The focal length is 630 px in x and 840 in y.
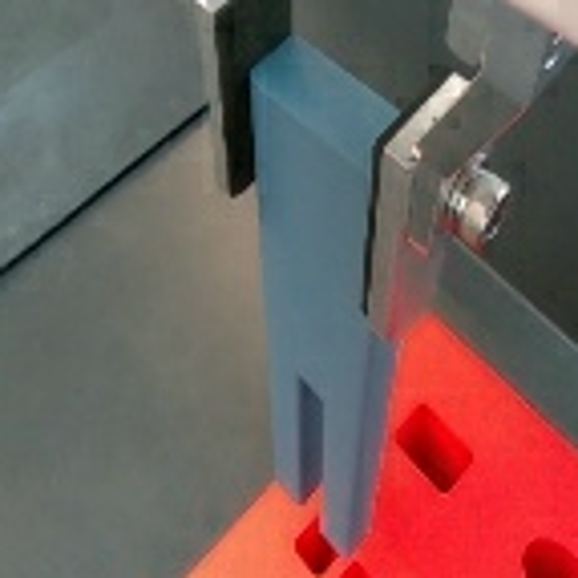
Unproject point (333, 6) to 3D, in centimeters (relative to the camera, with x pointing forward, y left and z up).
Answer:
(46.8, -3.2, 15.3)

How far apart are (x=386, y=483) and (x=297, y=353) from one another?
147 mm

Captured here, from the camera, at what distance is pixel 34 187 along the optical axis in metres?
0.470

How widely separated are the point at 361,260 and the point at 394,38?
1.078ft

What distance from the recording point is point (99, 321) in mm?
432

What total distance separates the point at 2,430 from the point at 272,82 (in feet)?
1.084

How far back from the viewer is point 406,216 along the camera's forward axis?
11.0 centimetres

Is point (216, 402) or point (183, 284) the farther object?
point (183, 284)

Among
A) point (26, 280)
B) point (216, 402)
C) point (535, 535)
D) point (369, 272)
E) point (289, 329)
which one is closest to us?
point (369, 272)

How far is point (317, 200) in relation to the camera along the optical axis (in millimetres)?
139

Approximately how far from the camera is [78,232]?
1.555 ft

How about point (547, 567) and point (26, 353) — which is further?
point (26, 353)

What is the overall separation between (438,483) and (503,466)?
51mm

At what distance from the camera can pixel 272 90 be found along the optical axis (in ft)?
0.447

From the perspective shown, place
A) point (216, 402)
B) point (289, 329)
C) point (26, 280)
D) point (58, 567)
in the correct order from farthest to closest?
point (26, 280) → point (216, 402) → point (58, 567) → point (289, 329)

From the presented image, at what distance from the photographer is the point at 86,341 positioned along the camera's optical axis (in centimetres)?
42.4

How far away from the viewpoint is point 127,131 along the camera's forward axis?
0.501 metres

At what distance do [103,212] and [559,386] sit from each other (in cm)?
33.4

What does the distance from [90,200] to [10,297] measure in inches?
3.26

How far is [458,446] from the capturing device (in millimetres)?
321

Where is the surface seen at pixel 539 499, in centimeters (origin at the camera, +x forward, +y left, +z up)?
(29.7, -12.0, -7.6)

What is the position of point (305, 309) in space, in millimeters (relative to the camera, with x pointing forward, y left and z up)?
(164, -4, -4)

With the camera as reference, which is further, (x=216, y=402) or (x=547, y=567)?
(x=216, y=402)
